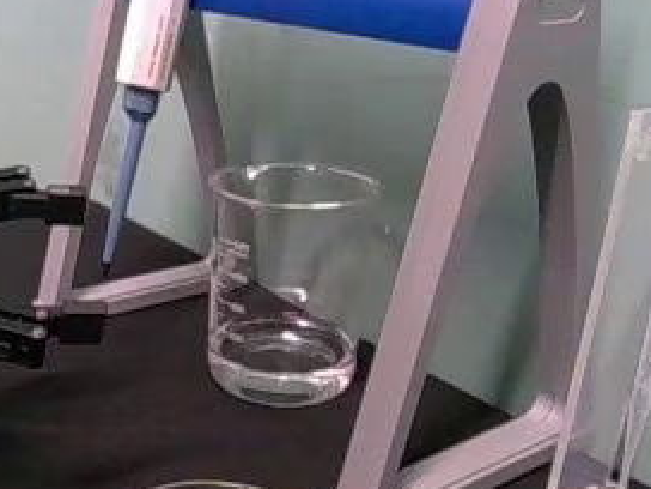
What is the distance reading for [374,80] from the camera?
0.582 metres

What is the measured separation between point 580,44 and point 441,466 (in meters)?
0.196

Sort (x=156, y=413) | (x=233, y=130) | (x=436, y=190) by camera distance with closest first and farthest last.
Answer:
(x=436, y=190) → (x=156, y=413) → (x=233, y=130)

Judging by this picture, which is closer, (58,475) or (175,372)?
(58,475)

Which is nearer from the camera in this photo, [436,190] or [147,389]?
[436,190]

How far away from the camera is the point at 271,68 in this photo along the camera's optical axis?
64.8 cm

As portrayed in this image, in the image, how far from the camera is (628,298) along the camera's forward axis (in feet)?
1.362

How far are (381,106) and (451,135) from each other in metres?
0.198

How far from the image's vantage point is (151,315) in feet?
2.063

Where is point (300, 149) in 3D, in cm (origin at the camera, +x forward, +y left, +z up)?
(64.3, 1.9, 6.1)

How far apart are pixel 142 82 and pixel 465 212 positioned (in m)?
0.208

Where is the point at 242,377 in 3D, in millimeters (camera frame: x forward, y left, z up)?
(524, 47, -75)

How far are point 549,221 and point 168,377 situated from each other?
0.228 meters

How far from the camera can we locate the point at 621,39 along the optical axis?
0.470 m

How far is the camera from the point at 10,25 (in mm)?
917

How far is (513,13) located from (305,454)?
231 mm

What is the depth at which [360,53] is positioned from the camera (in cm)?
58.9

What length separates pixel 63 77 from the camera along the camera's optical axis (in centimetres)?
86.2

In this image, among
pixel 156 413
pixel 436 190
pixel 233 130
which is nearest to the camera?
pixel 436 190

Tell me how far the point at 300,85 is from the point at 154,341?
0.191 meters

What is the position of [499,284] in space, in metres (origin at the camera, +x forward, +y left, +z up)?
(0.539, -0.093, -0.023)

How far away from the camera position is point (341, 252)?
19.97 inches
